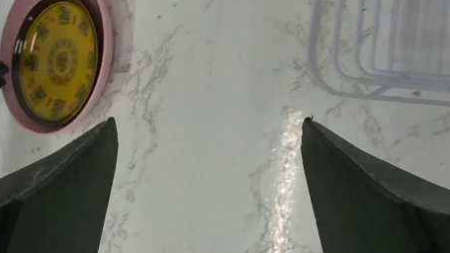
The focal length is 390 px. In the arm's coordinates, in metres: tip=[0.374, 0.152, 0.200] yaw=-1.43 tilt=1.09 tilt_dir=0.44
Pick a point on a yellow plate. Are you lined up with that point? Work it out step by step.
Yellow plate: at (55, 53)
Going straight down, the gripper lands at: (324, 132)
Gap right in the image ≈ -0.308 m
Gap up in the image ≈ 0.094 m
Image right, in the arm's axes = (cos(yaw), sin(yaw)) = (cos(-1.43), sin(-1.43)) = (0.140, -0.990)
Image up, in the arm's axes = (-sin(yaw), cos(yaw)) = (0.990, 0.140)
Move = gap right × image right + gap up × image up = -0.308 × (0.140, -0.990) + 0.094 × (0.990, 0.140) = (0.050, 0.318) m
New position = tip + move = (0.374, 0.152) + (0.050, 0.318) = (0.424, 0.470) m
Distance to move = √(0.050² + 0.318²) = 0.322 m
Lined up (within 0.02 m)? 0.322 ≥ 0.02, so no
